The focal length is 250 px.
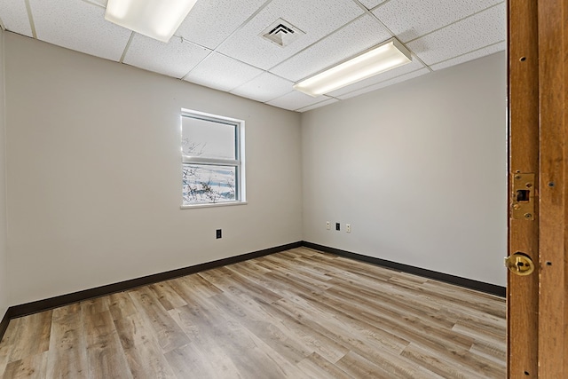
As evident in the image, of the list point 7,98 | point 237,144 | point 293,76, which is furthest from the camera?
point 237,144

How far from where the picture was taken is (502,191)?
2420 mm

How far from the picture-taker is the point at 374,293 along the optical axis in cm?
253

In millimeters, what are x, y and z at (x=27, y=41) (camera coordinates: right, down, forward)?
(-2182, -1259, 2146)

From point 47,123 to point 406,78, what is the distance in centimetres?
371

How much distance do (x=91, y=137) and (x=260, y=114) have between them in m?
2.16

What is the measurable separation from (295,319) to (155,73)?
2.94 meters

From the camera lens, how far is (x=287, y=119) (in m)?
4.24

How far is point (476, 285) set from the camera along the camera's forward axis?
2.58 metres

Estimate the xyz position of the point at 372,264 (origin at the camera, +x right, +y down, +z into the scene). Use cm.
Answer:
(119, 102, 341)

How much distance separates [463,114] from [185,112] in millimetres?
3168

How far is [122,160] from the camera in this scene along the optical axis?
263 cm

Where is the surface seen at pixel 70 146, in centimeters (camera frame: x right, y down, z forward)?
(-198, -40, 235)

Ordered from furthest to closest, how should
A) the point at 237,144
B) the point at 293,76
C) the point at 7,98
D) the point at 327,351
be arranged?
1. the point at 237,144
2. the point at 293,76
3. the point at 7,98
4. the point at 327,351

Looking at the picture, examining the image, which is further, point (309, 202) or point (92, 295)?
point (309, 202)

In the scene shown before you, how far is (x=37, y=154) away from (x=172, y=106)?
1.33 metres

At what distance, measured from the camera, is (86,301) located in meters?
2.38

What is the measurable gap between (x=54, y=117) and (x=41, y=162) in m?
0.42

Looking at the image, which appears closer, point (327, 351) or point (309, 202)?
point (327, 351)

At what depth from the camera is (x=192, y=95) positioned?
3.14 m

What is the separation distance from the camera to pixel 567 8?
1.56ft

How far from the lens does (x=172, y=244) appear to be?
9.76 feet

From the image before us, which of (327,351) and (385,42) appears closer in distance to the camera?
(327,351)
